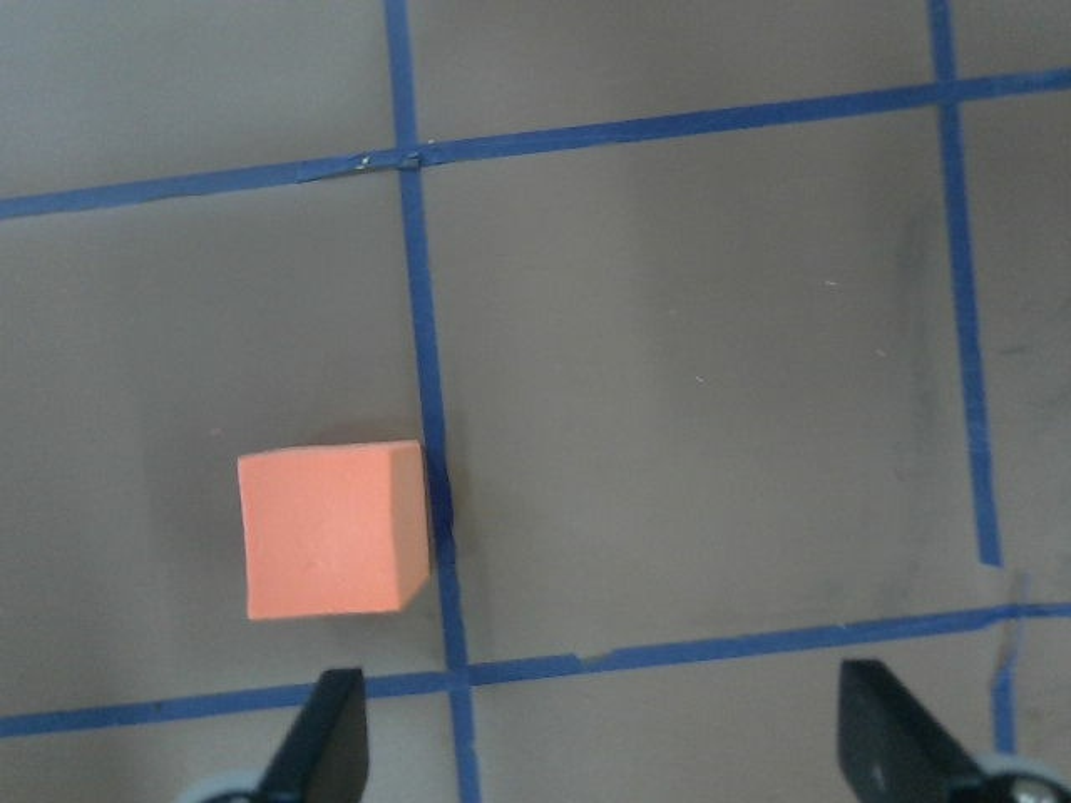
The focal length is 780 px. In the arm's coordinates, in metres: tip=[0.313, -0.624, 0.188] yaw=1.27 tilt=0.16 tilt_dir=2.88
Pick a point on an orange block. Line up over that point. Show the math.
Orange block: at (332, 514)
Going straight down, the gripper lands at: (573, 557)
Gap right in the image ~ -0.091 m
Gap up in the image ~ 0.025 m
Image right, in the arm's axes = (cos(yaw), sin(yaw)) = (cos(1.27), sin(1.27)) = (0.296, 0.955)
Image up, in the arm's axes = (-sin(yaw), cos(yaw)) = (-0.955, 0.296)
Move = gap right * image right + gap up * image up = -0.091 * (0.296, 0.955) + 0.025 * (-0.955, 0.296) = (-0.051, -0.080) m
Goal = tip + move = (0.313, -0.624) + (-0.051, -0.080) = (0.262, -0.704) m
Distance to move = sqrt((-0.051)**2 + (-0.080)**2) = 0.095 m
Lined up to begin with (within 0.02 m)? 0.095 >= 0.02, so no
